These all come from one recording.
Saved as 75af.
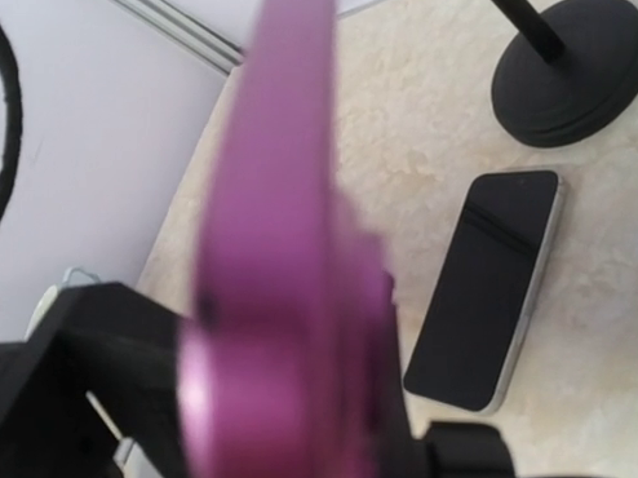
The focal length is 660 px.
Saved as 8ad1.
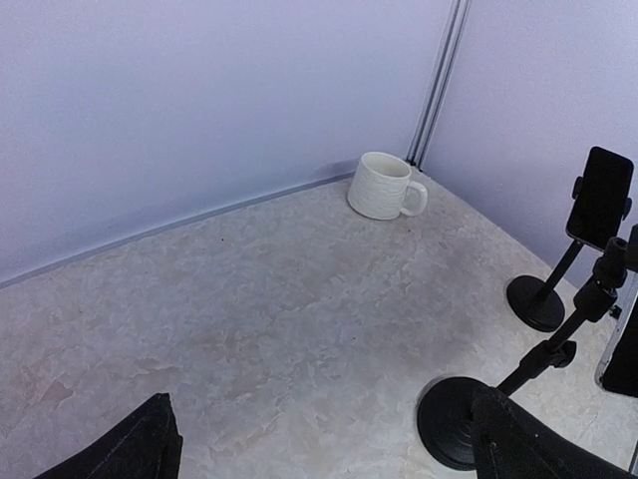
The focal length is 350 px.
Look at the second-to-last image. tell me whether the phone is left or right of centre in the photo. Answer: Right
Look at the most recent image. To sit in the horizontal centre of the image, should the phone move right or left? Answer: Left
